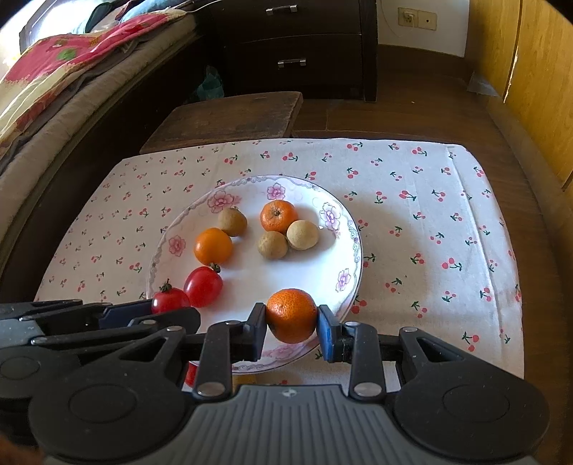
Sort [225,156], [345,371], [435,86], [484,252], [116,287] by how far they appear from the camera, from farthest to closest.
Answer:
[435,86], [225,156], [116,287], [484,252], [345,371]

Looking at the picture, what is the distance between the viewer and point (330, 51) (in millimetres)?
672

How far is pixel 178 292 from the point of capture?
0.179 m

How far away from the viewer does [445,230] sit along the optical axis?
22.8 cm

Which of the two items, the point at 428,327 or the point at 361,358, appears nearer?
the point at 361,358

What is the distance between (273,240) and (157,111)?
58.6cm

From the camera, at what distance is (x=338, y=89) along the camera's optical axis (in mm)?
793

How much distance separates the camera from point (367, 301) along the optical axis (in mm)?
209

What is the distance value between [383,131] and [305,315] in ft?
2.462

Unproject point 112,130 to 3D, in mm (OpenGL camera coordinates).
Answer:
(-376, 253, -437)

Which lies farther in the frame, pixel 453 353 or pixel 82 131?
pixel 82 131

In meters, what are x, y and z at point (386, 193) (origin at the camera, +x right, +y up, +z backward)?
(0.104, 0.059, -0.266)

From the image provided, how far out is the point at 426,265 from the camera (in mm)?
214

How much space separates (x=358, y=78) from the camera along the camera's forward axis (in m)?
0.737

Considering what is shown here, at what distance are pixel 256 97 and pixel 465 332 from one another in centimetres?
48.0

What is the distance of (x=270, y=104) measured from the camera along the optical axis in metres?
0.411

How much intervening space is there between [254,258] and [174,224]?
0.294 feet

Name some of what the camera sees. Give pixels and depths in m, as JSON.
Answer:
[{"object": "red tomato", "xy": [203, 286], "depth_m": 0.210}, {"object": "cherry-print cloth", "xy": [429, 222], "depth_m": 0.236}, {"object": "small orange", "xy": [291, 315], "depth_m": 0.133}, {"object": "white flowered plate", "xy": [352, 243], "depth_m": 0.204}, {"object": "dark drawer chest", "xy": [301, 47], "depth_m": 0.673}]
